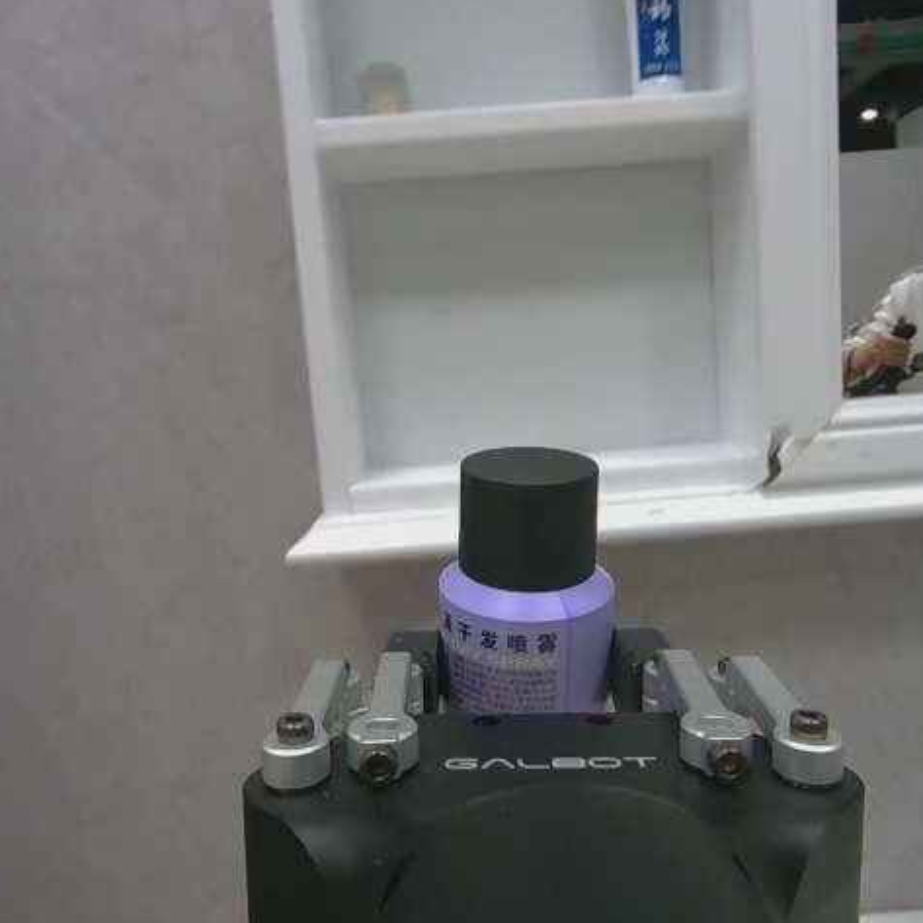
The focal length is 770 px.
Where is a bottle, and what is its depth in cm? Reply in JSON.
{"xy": [658, 20], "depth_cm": 48.8}
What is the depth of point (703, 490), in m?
0.479
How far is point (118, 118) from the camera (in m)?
0.535
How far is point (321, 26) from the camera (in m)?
0.504
